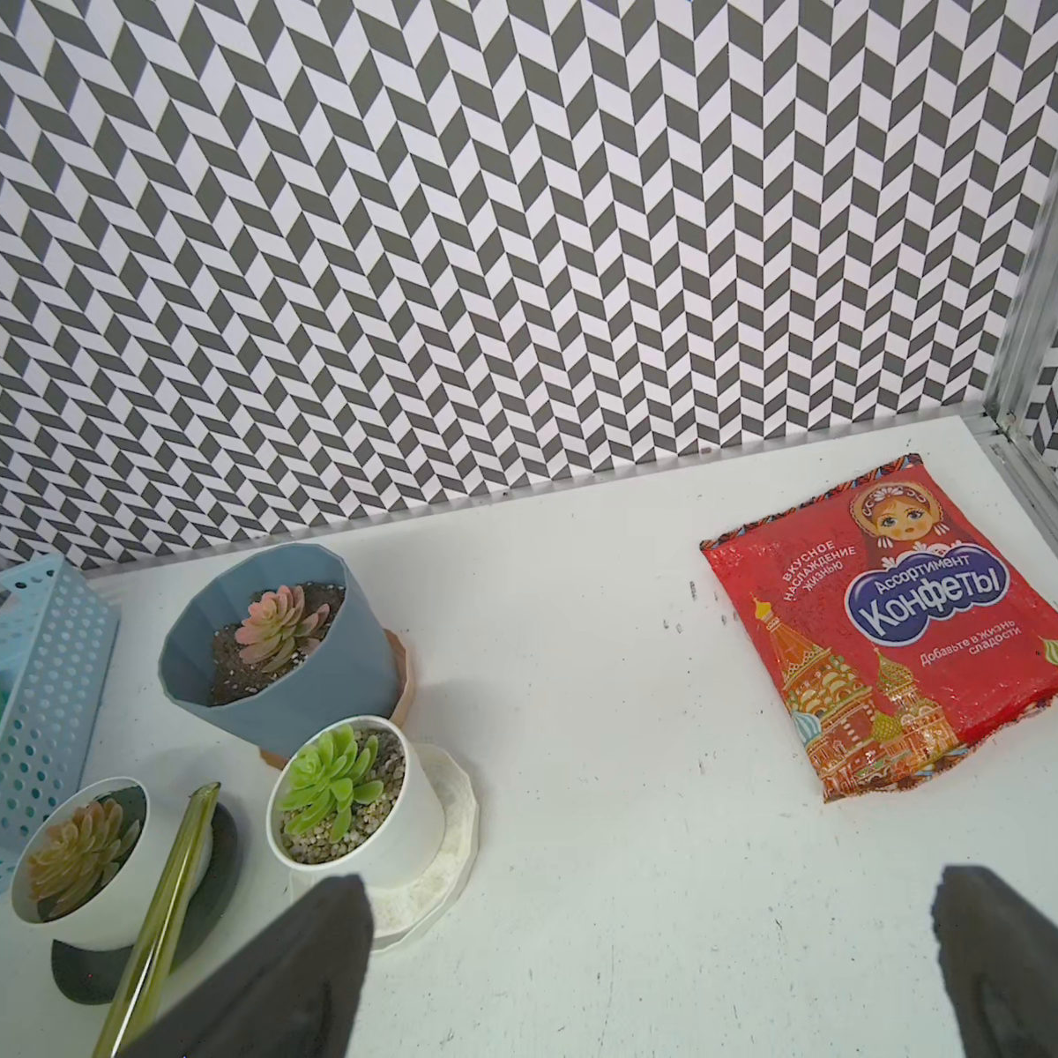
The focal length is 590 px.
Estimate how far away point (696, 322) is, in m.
0.57
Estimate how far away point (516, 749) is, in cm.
47.1
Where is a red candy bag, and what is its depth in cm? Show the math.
Location: (910, 644)
Edges: (847, 482), (977, 744)
Apparent span = √((977 − 847)² + (744 − 482)²) = 292 px
True span ≈ 22.0 cm
Distance from the camera = focal length × true span / apparent span = 590 × 22.0 / 292 = 44.5 cm
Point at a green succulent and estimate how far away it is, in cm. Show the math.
Location: (328, 765)
Edges: (290, 772), (380, 796)
Apparent span = √((380 − 290)² + (796 − 772)²) = 93 px
True span ≈ 5.6 cm
Distance from the camera = focal length × true span / apparent span = 590 × 5.6 / 93 = 35.5 cm
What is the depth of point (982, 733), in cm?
39.4
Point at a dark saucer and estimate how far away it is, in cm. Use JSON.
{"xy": [87, 972], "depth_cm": 41.1}
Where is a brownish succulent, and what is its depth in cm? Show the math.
Location: (75, 861)
Edges: (55, 827), (104, 885)
Apparent span = √((104 − 55)² + (885 − 827)²) = 76 px
True span ≈ 5.0 cm
Distance from the camera = focal length × true span / apparent span = 590 × 5.0 / 76 = 38.8 cm
